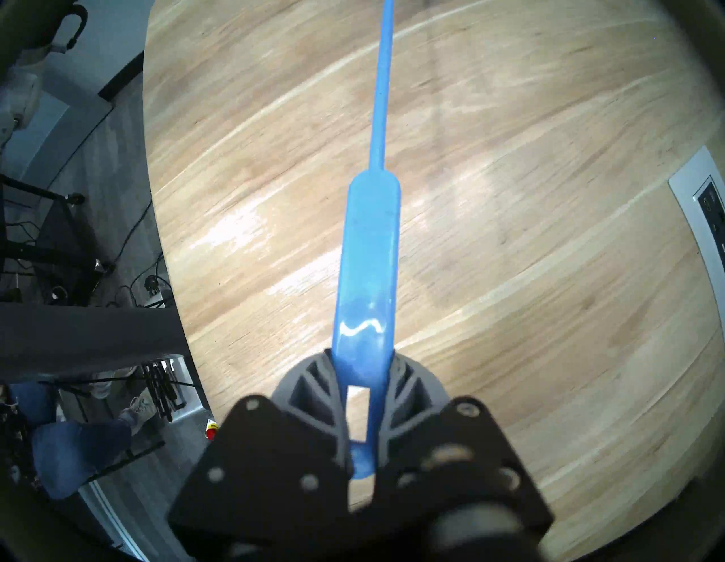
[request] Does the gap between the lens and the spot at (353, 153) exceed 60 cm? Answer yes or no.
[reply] no
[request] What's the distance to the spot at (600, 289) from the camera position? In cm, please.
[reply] around 19.8 cm
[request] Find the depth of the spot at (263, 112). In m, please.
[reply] around 0.267 m
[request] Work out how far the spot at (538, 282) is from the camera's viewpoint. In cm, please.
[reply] around 20.8 cm
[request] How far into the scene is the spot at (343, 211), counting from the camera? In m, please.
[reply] around 0.240 m
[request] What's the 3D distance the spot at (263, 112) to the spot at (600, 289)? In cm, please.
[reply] around 35.2 cm
